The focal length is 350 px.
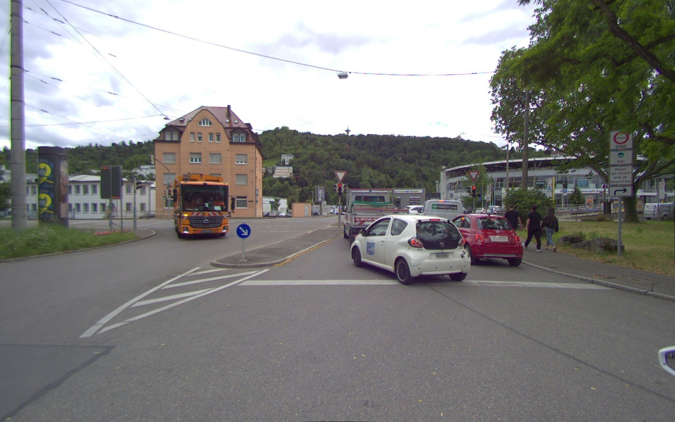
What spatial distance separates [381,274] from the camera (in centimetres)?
836

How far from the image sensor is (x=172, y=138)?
179 ft

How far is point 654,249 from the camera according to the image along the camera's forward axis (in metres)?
11.7

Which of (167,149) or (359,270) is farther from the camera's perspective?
(167,149)

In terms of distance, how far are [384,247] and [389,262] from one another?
36cm

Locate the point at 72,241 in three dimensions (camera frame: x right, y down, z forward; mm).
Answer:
(-10779, 1095, 13933)

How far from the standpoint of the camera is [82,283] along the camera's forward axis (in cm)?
729

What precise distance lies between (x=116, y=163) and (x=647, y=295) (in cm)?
2036

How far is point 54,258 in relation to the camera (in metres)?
11.3

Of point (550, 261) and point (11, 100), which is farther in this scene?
point (11, 100)

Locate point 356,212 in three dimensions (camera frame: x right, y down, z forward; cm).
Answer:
(68, -5, 1456)

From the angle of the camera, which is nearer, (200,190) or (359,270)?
(359,270)

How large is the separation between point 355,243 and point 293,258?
86.4 inches

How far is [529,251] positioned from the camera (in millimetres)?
12542

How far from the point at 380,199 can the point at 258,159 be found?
185 ft

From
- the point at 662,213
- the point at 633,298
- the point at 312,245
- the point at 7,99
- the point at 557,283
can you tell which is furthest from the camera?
the point at 662,213

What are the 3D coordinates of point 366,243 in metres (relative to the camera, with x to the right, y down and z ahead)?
(0.68, 0.74, 8.84)

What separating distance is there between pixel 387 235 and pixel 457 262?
5.29 feet

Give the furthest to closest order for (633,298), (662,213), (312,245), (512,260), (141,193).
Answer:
(141,193), (662,213), (312,245), (512,260), (633,298)

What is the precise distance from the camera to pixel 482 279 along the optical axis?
801 centimetres

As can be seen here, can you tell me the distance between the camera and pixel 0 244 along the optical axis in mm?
12085

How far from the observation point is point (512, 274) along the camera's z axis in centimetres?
881

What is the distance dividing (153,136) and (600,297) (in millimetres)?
60018
